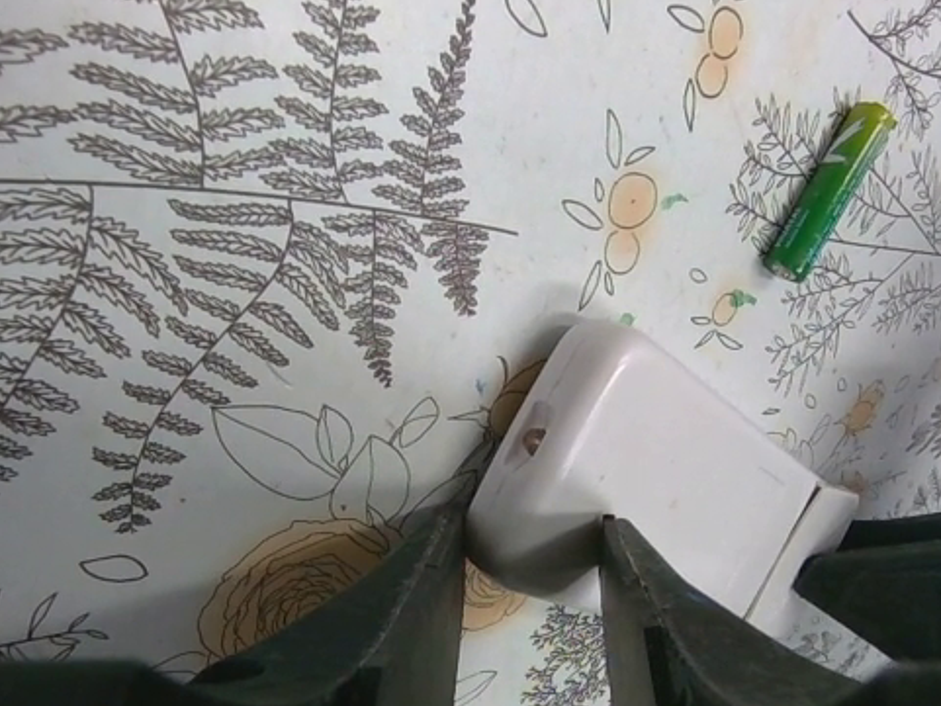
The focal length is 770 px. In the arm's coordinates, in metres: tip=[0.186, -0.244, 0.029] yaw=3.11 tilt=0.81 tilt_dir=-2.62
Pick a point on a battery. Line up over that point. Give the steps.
Battery: pixel (850, 159)
Spot straight below the gripper: (533, 533)
Error right in the picture: about 0.094 m
Error up in the picture: about 0.061 m
Picture right, in the arm's axes = (cos(yaw), sin(yaw)) = (cos(3.11), sin(3.11)) = (-1.000, 0.032)
Picture up, in the arm's axes = (-sin(yaw), cos(yaw)) = (-0.032, -1.000)
Move = error right * picture right + error up * picture up = 0.094 * (-1.000, 0.032) + 0.061 * (-0.032, -1.000) = (-0.096, -0.058) m
Goal = tip + move = (0.186, -0.244) + (-0.096, -0.058) = (0.090, -0.302) m
Length of the move = sqrt((-0.096)^2 + (-0.058)^2) = 0.112 m
Lined up before moving (within 0.02 m)? 0.112 >= 0.02, so no
